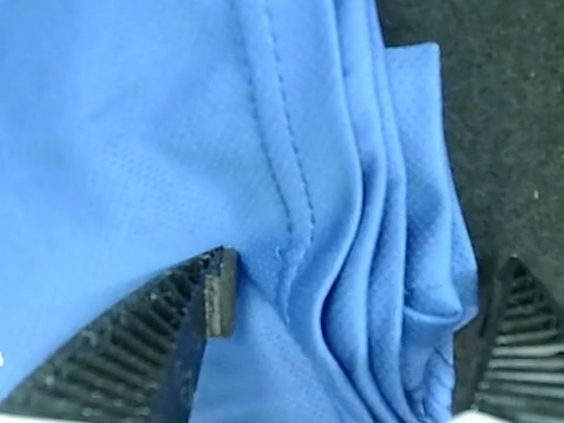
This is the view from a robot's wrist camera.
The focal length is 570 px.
| distance camera to pixel 70,379 | 89 mm |
| pixel 219,330–pixel 70,379 distance | 37 mm |
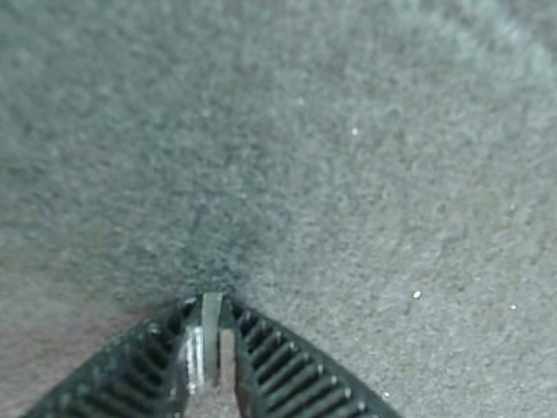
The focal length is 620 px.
| distance camera to pixel 316,224 | 130 mm |
| the dark table cloth located at 395,103–pixel 225,291 distance | 55 mm |
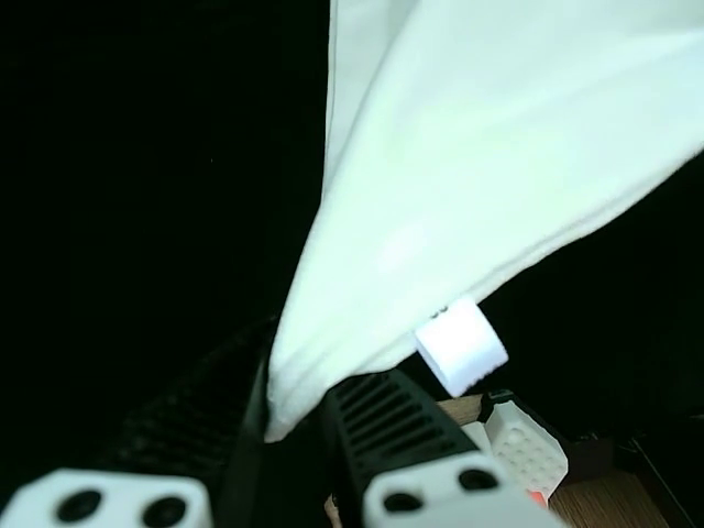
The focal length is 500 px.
| distance camera to pixel 415,442 | 89 mm |
| pixel 45,22–pixel 195,391 distance | 150 mm |
